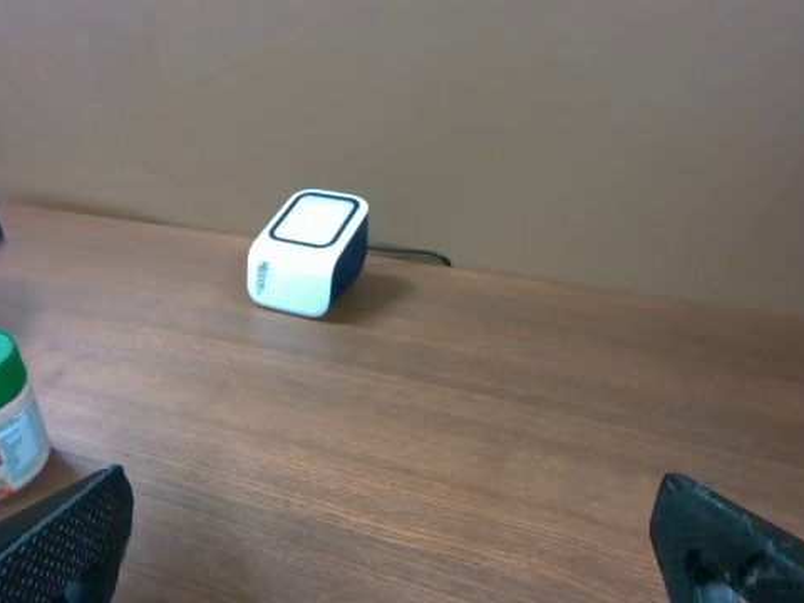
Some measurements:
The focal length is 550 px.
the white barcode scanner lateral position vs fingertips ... 8 cm to the left
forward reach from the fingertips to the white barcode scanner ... 41 cm
